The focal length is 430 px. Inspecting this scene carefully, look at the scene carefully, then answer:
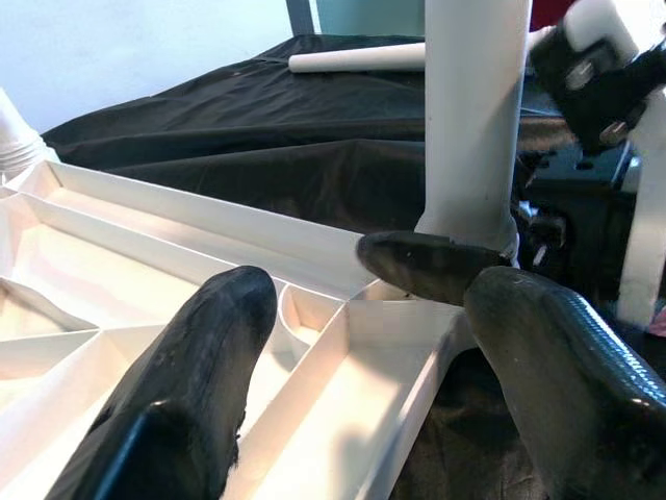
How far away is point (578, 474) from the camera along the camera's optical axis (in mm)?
64

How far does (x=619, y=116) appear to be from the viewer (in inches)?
4.77

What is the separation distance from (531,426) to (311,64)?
59.3cm

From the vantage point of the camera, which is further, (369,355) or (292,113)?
(292,113)

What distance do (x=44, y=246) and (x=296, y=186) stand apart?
0.614 ft

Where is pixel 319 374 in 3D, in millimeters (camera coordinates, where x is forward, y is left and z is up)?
(182, 7, -53)

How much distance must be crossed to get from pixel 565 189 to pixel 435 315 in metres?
0.071

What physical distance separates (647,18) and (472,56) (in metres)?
0.049

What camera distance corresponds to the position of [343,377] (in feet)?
0.620

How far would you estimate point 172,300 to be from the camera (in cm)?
23.8

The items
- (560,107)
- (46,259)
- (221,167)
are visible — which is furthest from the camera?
(221,167)

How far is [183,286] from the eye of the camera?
24.4 cm

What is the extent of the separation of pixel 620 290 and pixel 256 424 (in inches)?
5.52

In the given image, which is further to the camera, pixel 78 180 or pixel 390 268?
pixel 78 180

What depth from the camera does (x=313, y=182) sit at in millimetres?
335

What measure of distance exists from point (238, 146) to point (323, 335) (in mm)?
292

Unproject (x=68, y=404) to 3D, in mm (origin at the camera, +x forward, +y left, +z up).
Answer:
(185, 118, -68)

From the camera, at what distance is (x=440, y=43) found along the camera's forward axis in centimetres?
14.8

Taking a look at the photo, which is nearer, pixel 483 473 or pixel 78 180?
pixel 483 473

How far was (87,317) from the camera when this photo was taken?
9.45 inches

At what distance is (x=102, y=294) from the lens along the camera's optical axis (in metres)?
0.254

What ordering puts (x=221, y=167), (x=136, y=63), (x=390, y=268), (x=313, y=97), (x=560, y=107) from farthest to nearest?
(x=136, y=63) → (x=313, y=97) → (x=221, y=167) → (x=390, y=268) → (x=560, y=107)

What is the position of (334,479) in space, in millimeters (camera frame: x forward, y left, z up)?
(158, 1, -86)
